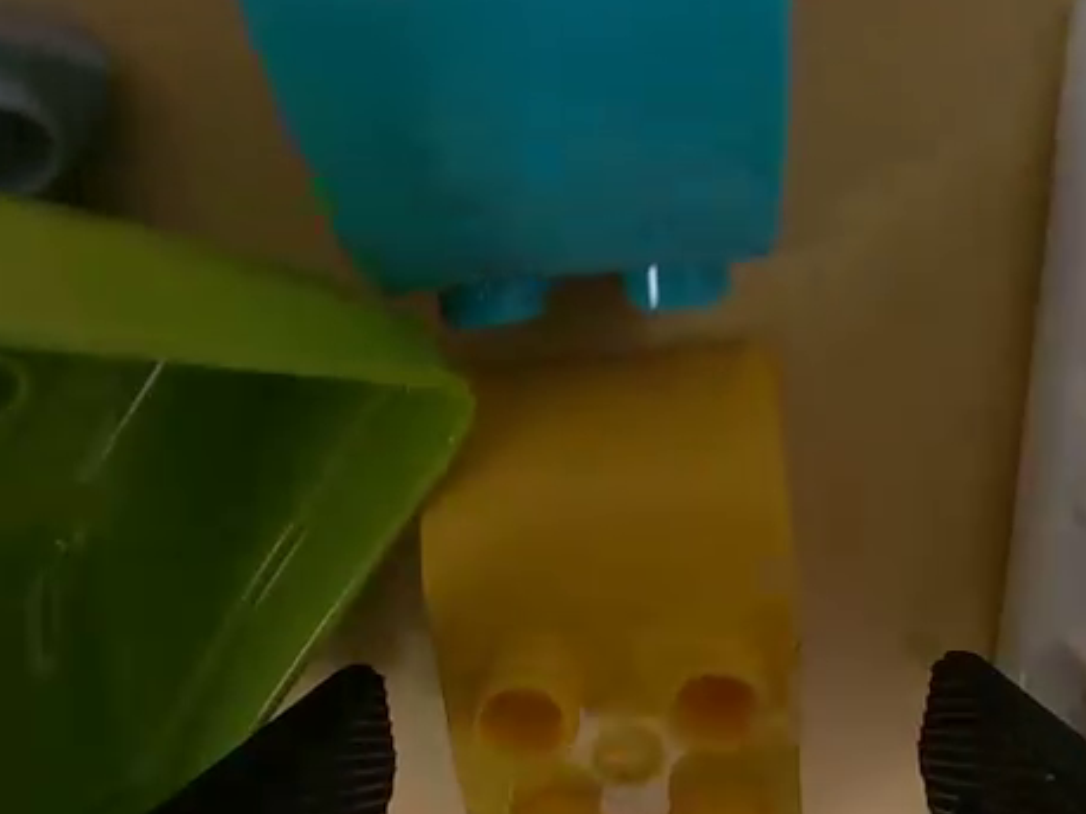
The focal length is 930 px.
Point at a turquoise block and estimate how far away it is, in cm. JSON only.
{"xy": [545, 57], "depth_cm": 6.0}
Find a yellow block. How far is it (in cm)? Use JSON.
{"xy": [621, 557], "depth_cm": 7.7}
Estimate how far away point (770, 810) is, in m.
0.085
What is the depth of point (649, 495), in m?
0.077
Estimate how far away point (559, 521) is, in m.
0.077
